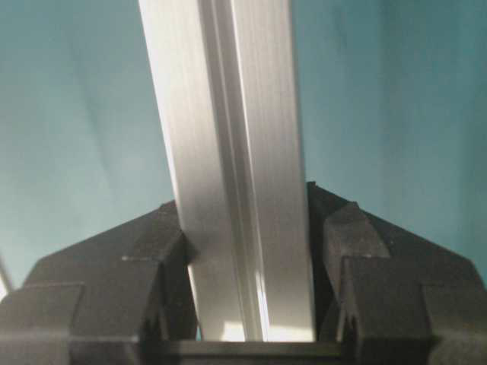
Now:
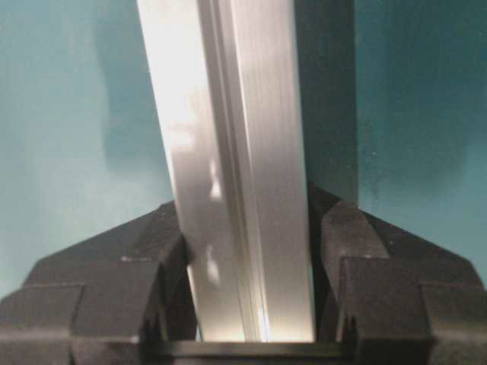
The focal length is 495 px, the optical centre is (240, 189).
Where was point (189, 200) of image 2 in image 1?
moved
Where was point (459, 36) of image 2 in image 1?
out of view
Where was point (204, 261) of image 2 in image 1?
moved
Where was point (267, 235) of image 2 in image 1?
moved
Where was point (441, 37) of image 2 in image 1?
out of view
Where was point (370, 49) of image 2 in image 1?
out of view
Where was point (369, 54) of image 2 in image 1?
out of view
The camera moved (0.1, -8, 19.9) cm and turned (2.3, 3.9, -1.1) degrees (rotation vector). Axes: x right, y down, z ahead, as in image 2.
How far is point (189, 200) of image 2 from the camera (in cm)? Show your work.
Match in image 1: it moved, so can't triangulate
Depth by eye ≈ 11.1 cm
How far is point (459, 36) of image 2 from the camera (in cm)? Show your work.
Match in image 1: out of view, so can't triangulate
Depth by eye ≈ 15.2 cm
